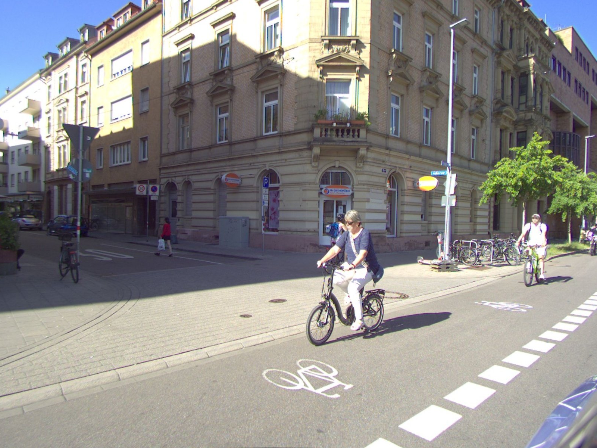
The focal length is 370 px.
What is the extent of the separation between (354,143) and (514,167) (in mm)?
9848

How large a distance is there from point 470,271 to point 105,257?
12.6m

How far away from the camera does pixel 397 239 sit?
17.9m

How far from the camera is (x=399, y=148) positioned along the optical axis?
17.9 metres

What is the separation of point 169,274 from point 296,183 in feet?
26.4

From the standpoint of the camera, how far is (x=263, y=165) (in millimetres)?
17789

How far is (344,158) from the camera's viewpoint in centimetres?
1630

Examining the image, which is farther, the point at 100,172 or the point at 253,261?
the point at 100,172

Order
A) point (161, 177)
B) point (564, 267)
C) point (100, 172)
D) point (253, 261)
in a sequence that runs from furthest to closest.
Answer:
point (100, 172) > point (161, 177) > point (564, 267) > point (253, 261)

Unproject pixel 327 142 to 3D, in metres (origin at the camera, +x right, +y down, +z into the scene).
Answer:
(1.16, -3.23, 15.30)

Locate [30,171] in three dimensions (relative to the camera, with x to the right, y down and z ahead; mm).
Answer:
(-29876, -5617, 39304)

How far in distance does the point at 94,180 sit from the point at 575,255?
3299cm

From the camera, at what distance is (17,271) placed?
352 inches

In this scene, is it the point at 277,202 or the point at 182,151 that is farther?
the point at 182,151

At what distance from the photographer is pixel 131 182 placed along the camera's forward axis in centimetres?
2593

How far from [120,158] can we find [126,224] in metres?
5.88

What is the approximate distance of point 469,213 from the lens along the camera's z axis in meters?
23.3

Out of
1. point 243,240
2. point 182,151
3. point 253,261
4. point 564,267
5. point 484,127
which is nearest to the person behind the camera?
point 253,261

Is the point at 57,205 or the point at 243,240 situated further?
the point at 57,205

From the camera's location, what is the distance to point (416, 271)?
1157 cm

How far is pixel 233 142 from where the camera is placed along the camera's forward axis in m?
19.1

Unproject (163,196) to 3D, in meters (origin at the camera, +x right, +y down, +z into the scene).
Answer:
(-8.64, -1.69, 23.19)

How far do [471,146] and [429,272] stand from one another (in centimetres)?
1489
